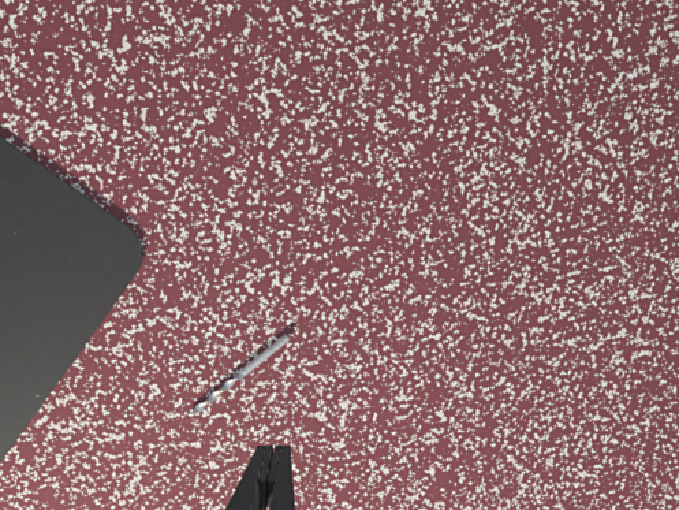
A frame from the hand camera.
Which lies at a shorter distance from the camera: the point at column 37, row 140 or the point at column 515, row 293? point at column 37, row 140
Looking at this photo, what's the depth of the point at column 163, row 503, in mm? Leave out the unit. 250
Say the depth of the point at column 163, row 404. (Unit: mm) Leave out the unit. 241
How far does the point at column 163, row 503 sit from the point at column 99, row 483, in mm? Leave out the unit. 32
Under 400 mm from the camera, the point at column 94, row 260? Yes
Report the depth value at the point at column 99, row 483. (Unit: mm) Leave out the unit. 244
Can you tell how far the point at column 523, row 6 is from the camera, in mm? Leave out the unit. 230
